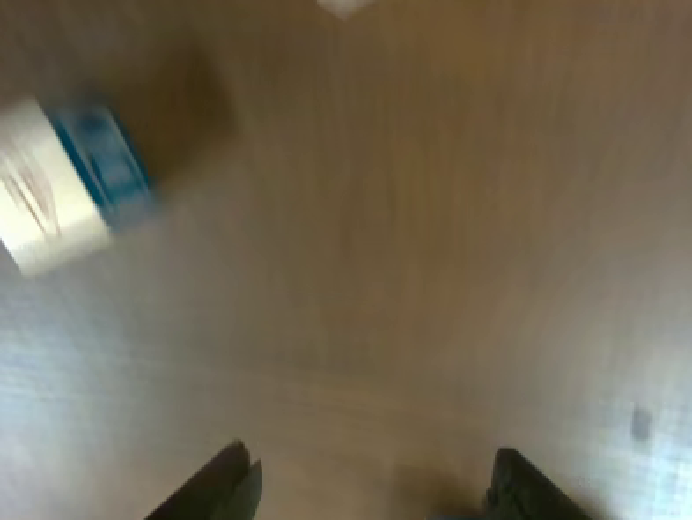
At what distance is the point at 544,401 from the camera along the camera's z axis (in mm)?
174

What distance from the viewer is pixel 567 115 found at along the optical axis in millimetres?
148

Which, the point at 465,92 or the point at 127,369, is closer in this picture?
the point at 465,92

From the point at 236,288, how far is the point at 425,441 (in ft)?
0.257

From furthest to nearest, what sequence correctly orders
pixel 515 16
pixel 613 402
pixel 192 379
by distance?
pixel 192 379, pixel 613 402, pixel 515 16

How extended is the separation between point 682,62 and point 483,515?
0.150m

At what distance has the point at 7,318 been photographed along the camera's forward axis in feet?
0.646

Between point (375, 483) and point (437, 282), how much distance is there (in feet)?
0.249

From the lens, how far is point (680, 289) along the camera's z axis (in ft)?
0.515

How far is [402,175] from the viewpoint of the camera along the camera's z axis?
160mm

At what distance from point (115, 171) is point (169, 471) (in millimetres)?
111

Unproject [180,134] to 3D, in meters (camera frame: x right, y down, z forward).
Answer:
(-0.048, -0.036, 0.167)

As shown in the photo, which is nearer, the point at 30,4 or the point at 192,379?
the point at 30,4

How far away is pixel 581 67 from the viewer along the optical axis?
14.4cm

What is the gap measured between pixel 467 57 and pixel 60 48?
114 millimetres

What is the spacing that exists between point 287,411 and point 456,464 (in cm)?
5.8

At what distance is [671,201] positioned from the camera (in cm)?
15.0

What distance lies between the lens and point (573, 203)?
15.5 cm

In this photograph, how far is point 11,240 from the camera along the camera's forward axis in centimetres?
15.2

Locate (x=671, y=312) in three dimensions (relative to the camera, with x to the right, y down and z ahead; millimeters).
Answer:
(94, 15, 159)

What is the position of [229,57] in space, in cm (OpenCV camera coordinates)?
(-3.2, -5.5, 15.8)

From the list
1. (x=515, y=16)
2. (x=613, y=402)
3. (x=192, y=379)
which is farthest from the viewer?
(x=192, y=379)

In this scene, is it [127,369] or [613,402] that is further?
[127,369]
